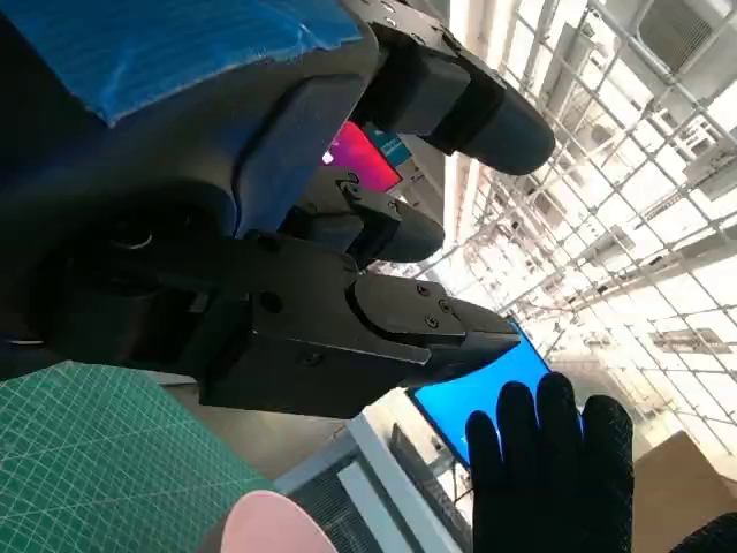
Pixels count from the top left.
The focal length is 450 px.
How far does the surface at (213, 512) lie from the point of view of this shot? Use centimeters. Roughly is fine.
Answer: 45 cm
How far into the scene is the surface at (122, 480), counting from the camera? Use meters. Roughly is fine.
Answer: 0.36 m
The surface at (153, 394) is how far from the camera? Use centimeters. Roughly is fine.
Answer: 48 cm
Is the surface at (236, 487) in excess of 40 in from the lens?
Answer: No
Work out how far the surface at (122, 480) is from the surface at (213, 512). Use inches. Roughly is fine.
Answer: 5 in
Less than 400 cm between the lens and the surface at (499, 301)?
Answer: No
